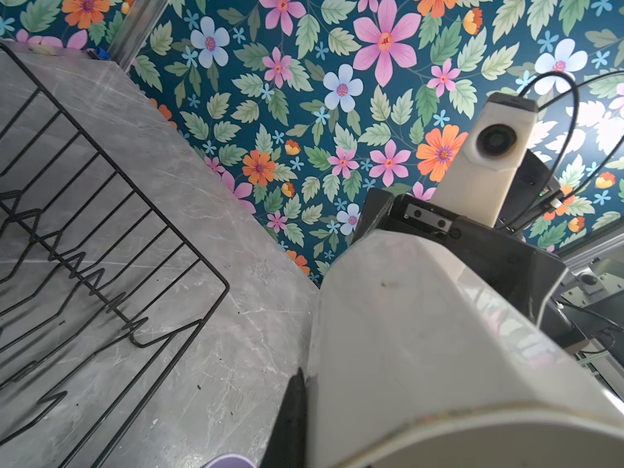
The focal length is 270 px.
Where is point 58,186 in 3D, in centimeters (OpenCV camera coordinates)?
(-33.3, -5.9, 36.6)

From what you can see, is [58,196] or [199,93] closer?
[58,196]

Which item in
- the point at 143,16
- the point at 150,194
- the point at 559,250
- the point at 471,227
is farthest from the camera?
the point at 559,250

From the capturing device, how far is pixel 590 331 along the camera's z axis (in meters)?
0.569

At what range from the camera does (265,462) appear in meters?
0.061

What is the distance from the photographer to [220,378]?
1.313ft

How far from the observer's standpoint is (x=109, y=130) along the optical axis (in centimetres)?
48.0

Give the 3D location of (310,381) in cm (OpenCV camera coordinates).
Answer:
(0.0, 4.1, 8.1)

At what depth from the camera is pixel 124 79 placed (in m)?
0.582

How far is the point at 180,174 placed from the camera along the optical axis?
560mm

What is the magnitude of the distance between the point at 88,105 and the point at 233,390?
1.653 feet

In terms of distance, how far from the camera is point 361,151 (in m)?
0.656

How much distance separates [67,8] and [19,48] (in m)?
0.100

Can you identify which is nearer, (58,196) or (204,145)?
(58,196)

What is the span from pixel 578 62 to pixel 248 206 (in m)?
0.773

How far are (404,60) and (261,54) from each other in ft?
0.998

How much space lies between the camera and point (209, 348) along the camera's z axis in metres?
0.411

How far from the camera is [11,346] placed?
0.256 meters

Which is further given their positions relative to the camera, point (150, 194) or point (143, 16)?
point (143, 16)

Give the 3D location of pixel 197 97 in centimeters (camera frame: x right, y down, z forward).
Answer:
(-27.1, -30.2, 65.5)

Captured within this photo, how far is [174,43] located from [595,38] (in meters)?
0.846

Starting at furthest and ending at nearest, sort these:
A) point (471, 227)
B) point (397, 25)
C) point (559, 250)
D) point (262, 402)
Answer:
point (559, 250), point (397, 25), point (262, 402), point (471, 227)

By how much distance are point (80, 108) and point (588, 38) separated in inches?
36.08
